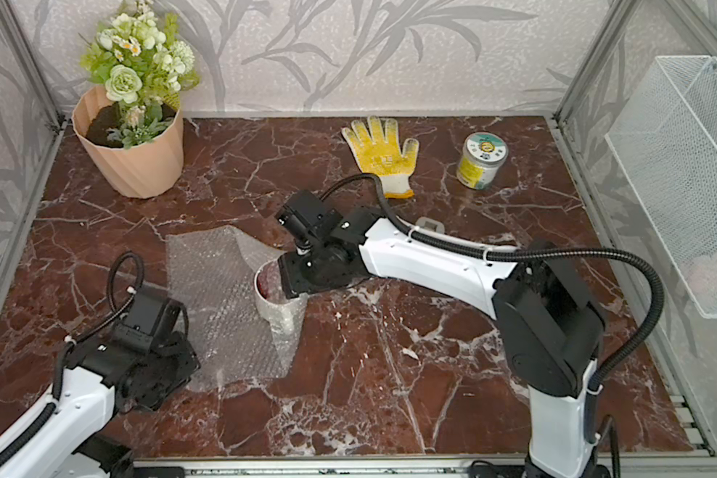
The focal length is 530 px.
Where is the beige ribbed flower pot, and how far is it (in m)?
(149, 171), 0.983 m
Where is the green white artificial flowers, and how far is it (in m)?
(137, 54), 0.917 m
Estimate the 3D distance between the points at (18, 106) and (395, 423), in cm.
95.0
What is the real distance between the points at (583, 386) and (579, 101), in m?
0.827
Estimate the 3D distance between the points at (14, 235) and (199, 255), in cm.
40.4
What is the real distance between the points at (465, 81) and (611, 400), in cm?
67.8
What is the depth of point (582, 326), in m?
0.520
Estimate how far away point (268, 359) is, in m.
0.867
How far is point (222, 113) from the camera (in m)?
1.271
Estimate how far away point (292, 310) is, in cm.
85.3
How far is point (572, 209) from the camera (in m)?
1.071
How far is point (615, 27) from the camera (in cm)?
105.1
